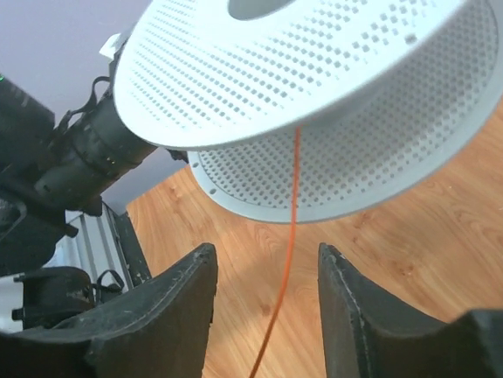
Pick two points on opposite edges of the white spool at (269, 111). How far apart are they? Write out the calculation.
Physical size ~ 17.1 cm
Opposite edges: (118, 111), (492, 111)
Apparent size = 492 - 118 = 374 px
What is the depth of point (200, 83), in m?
0.160
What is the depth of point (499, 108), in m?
0.532
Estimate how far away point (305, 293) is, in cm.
45.2
